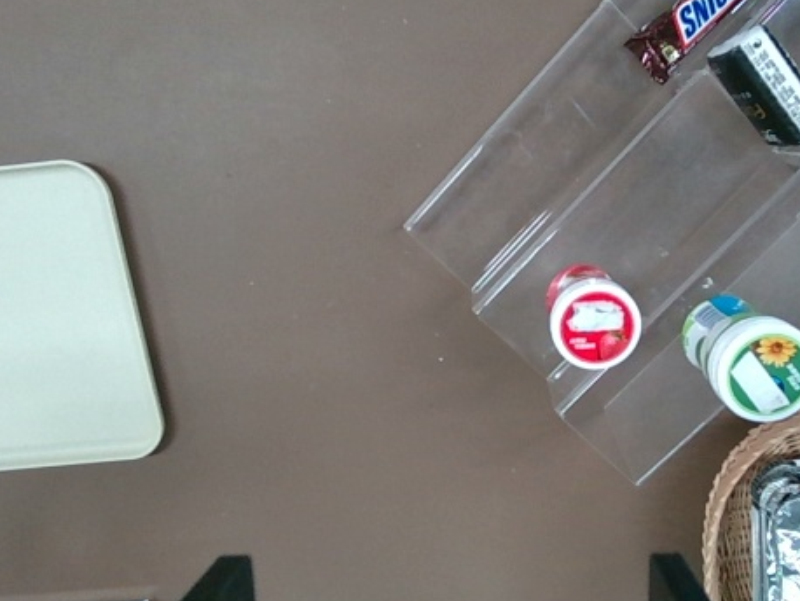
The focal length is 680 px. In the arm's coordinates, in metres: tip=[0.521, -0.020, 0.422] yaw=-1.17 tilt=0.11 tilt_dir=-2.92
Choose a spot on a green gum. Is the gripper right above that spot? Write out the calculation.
Green gum: pixel (755, 366)
Spot straight below the gripper: (496, 274)
Error right in the picture ≈ 0.139 m
Error up in the picture ≈ -0.015 m
Picture right, in the arm's axes = (cos(yaw), sin(yaw)) = (cos(-1.17), sin(-1.17)) = (0.390, -0.921)
Picture up, in the arm's axes = (-sin(yaw), cos(yaw)) = (0.921, 0.390)
Move = error right · picture right + error up · picture up = 0.139 · (0.390, -0.921) + (-0.015) · (0.921, 0.390) = (0.040, -0.134) m
Target = tip + move = (0.521, -0.020) + (0.040, -0.134) = (0.561, -0.154) m
Length of the move = √(0.040² + (-0.134)²) = 0.140 m
Lined up (within 0.02 m)? 0.140 ≥ 0.02, so no
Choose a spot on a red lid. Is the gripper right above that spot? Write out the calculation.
Red lid: pixel (594, 318)
Spot straight below the gripper: (496, 274)
Error right in the picture ≈ 0.062 m
Error up in the picture ≈ -0.002 m
Picture right, in the arm's axes = (cos(yaw), sin(yaw)) = (cos(-1.17), sin(-1.17)) = (0.390, -0.921)
Picture up, in the arm's axes = (-sin(yaw), cos(yaw)) = (0.921, 0.390)
Move = error right · picture right + error up · picture up = 0.062 · (0.390, -0.921) + (-0.002) · (0.921, 0.390) = (0.022, -0.058) m
Target = tip + move = (0.521, -0.020) + (0.022, -0.058) = (0.543, -0.078) m
Length of the move = √(0.022² + (-0.058)²) = 0.062 m
Lined up (within 0.02 m)? 0.062 ≥ 0.02, so no
